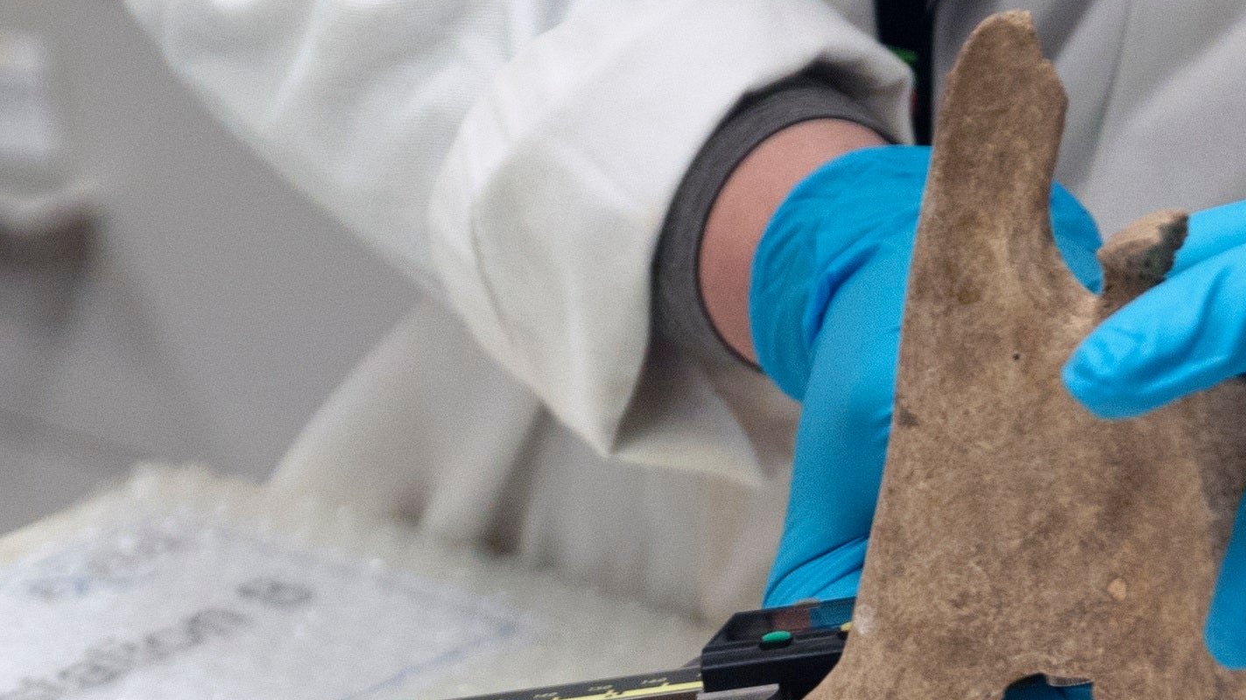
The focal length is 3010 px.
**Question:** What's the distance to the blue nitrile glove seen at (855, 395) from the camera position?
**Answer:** 23.8 in, roughly.

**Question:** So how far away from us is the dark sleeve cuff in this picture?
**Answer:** 27.1 in from the camera.

